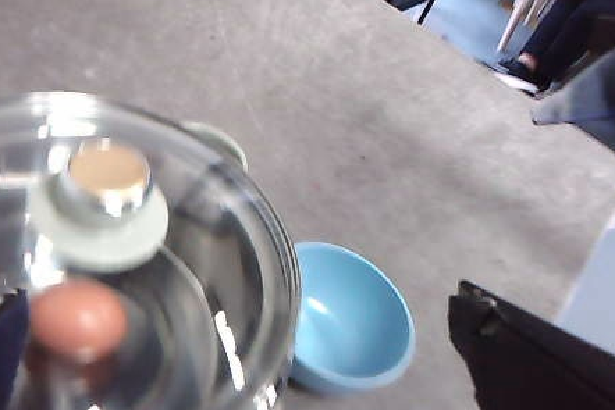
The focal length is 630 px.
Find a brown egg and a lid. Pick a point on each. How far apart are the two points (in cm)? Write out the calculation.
Brown egg: pixel (78, 318), depth ≈ 36.8 cm
Lid: pixel (81, 193), depth ≈ 30.0 cm
Offset across the image ≈ 7.7 cm
Depth offset = 36.8 − 30.0 = 6.8 cm
Total distance = √(offset across the image² + depth offset²) = √(7.7² + 6.8²) = 10.3 cm
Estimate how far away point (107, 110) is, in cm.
42.3
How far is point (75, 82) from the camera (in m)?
0.655
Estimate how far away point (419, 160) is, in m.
0.735
